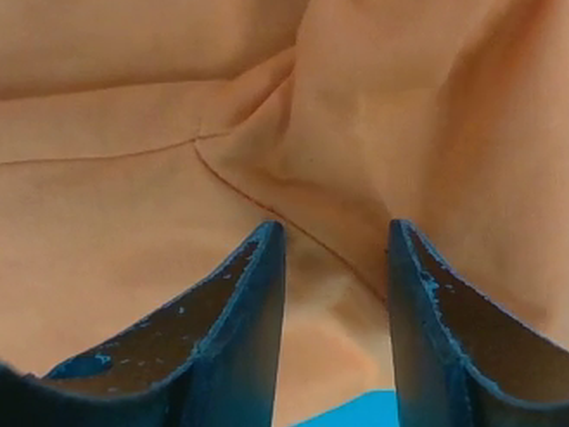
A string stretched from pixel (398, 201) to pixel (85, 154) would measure 0.070 meters.
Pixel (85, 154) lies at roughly 0.153 meters from the camera.
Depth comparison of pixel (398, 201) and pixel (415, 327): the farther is pixel (398, 201).
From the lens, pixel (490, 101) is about 0.137 meters away.
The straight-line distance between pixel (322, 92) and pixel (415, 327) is 0.060 meters.
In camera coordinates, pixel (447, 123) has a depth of 0.143 meters.
